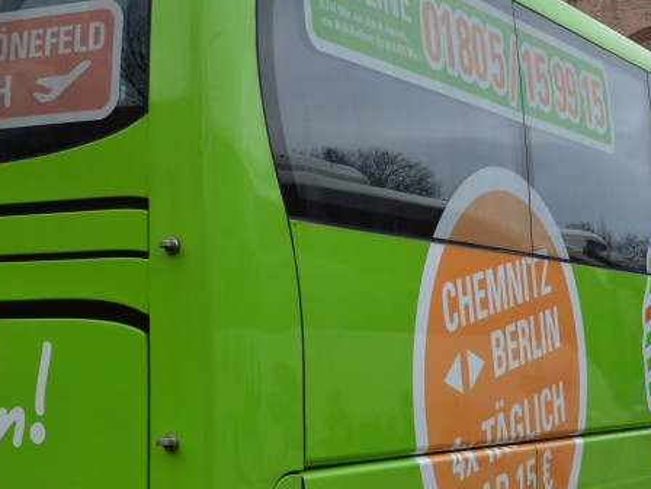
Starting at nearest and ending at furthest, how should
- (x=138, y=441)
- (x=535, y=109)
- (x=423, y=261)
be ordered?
(x=138, y=441)
(x=423, y=261)
(x=535, y=109)

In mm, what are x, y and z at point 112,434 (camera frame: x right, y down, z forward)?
(-592, 529, 3912)

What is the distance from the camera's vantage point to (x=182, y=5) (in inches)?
156

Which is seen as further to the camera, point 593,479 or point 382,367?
point 593,479

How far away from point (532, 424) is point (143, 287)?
202 centimetres

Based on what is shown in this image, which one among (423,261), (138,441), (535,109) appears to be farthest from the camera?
(535,109)

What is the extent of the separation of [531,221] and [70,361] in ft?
7.13

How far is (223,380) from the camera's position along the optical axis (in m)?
3.78

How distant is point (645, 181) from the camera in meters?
6.77

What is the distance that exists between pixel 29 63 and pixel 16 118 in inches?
6.6

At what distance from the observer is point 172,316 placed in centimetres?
383

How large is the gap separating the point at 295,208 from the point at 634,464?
2.86m

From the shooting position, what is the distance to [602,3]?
5304 centimetres

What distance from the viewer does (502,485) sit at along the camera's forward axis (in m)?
5.07

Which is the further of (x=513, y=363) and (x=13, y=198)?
(x=513, y=363)

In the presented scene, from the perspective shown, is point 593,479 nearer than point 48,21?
No

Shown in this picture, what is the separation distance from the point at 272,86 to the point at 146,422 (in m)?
1.03

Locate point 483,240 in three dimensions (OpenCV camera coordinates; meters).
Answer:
(0.57, -0.01, 5.10)

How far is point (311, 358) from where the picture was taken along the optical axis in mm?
4082

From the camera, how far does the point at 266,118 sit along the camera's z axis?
4042 mm

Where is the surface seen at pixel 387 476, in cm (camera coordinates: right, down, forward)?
(19, 73, 439)

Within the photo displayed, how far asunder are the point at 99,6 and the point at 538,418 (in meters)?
2.37

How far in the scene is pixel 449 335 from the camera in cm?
480
